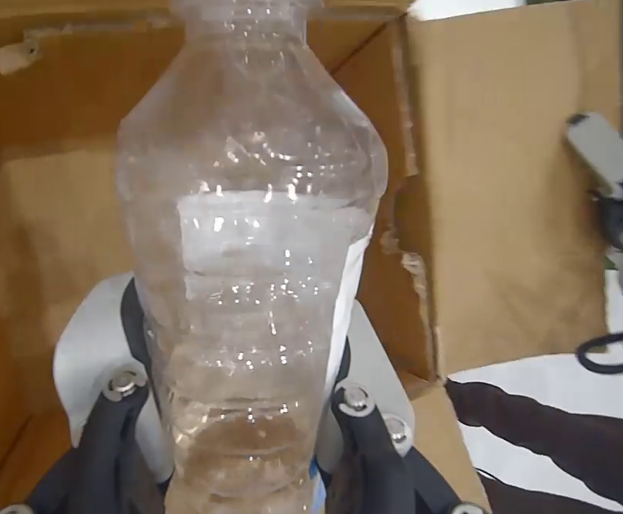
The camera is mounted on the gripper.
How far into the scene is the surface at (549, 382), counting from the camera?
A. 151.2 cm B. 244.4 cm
A.

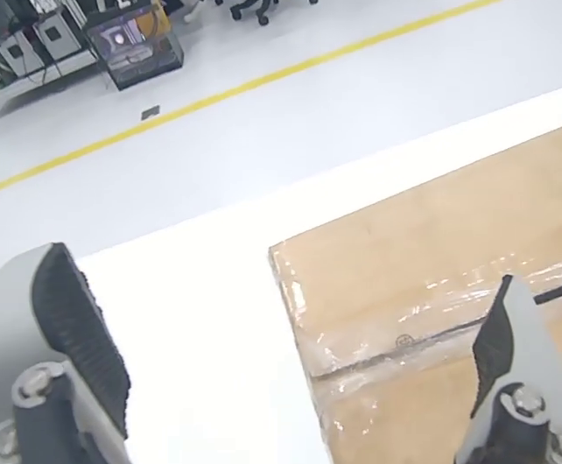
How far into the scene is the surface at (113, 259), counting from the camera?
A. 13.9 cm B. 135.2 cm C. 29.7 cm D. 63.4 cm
D.

